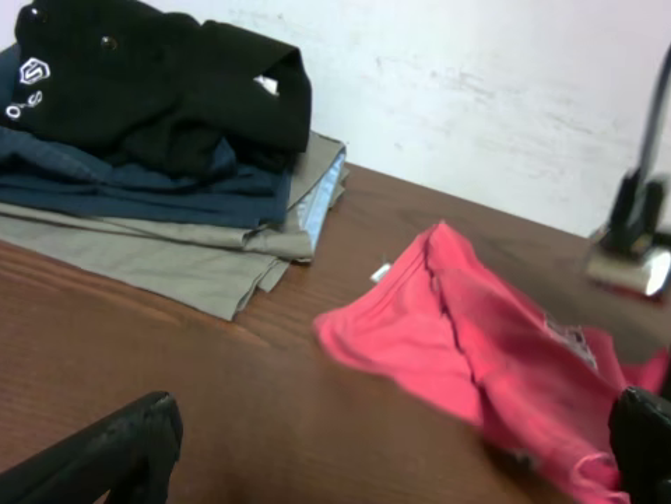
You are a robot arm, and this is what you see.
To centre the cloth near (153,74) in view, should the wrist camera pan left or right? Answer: left
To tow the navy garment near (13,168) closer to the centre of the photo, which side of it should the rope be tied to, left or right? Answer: right
